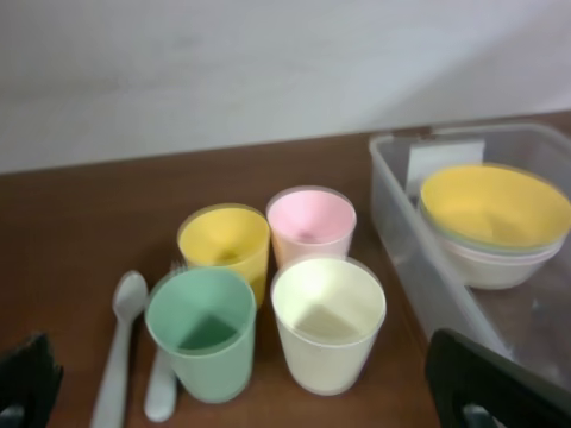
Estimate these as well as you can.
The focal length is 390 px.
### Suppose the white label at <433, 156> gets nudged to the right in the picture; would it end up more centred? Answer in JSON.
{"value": "no"}

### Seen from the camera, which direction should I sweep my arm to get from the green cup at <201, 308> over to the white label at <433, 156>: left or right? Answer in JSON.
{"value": "right"}

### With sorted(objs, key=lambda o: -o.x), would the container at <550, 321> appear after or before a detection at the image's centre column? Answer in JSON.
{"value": "before"}

